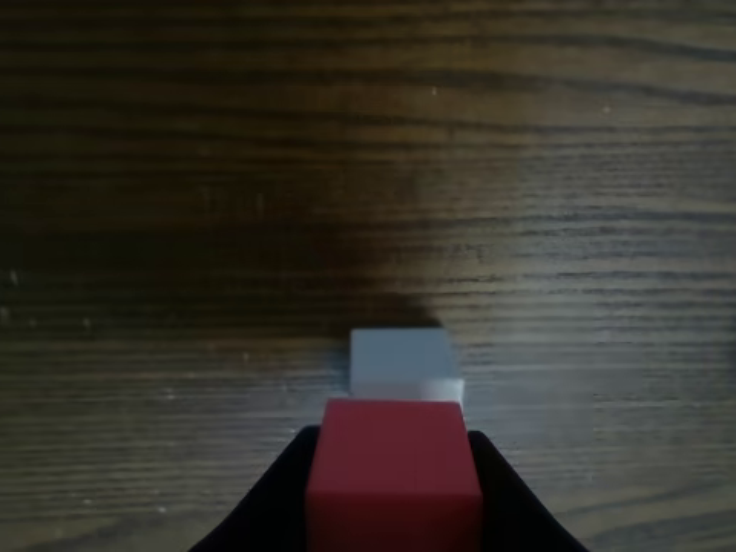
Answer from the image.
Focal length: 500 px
depth reading for the white cube near (405,365) ... 11.5 cm.
depth to the point at (52,457) ... 14.7 cm.
the red cube near (396,460) depth from viewpoint ... 8.0 cm.
the point at (468,440) depth from viewpoint ... 8.5 cm.
